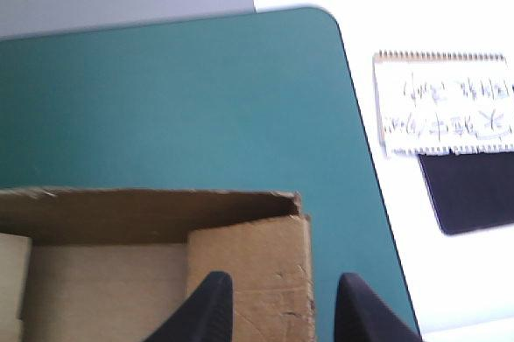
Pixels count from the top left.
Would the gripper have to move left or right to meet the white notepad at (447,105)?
Right

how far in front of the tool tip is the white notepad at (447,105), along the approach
Approximately 366 mm

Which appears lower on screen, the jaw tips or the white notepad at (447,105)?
The jaw tips

